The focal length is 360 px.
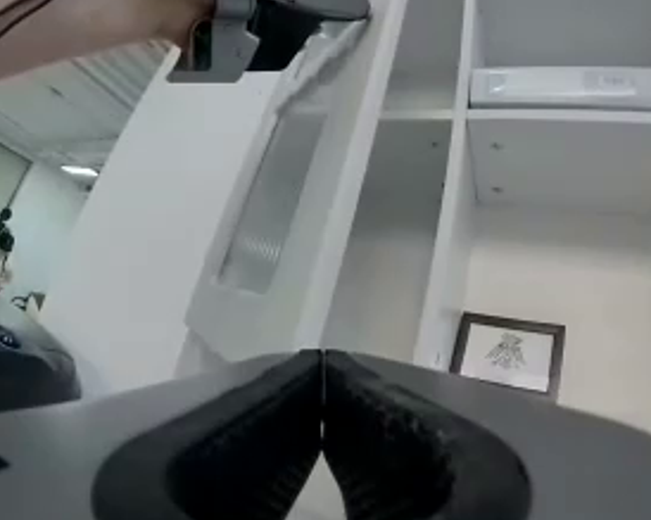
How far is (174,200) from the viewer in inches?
37.41

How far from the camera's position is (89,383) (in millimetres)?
881

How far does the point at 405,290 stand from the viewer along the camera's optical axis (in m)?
0.593

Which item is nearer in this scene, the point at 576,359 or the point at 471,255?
the point at 576,359

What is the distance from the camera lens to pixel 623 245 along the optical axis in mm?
458

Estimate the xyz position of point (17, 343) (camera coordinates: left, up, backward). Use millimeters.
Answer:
(566, -184, -568)

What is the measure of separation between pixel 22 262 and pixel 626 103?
6.939 meters

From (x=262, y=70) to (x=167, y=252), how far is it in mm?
709

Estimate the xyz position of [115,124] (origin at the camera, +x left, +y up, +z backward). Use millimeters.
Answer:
(2111, 1252, -3094)

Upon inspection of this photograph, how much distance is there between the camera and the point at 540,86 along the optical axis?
13.36 inches

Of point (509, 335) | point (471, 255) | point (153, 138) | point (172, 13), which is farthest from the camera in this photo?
point (153, 138)

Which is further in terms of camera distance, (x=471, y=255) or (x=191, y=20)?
(x=471, y=255)

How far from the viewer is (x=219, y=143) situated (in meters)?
0.942

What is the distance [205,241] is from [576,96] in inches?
30.95

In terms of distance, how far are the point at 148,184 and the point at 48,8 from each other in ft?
3.135

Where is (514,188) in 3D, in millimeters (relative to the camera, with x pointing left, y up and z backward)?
(-287, 98, -497)

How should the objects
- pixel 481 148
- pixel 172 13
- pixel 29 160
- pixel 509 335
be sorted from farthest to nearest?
pixel 29 160, pixel 509 335, pixel 481 148, pixel 172 13

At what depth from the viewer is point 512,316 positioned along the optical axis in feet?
1.672

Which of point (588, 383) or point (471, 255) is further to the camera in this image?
point (471, 255)

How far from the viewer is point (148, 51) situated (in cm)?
186.3

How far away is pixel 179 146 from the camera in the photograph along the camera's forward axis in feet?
3.383

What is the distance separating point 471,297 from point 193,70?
19.46 inches

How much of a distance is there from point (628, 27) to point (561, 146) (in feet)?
1.162
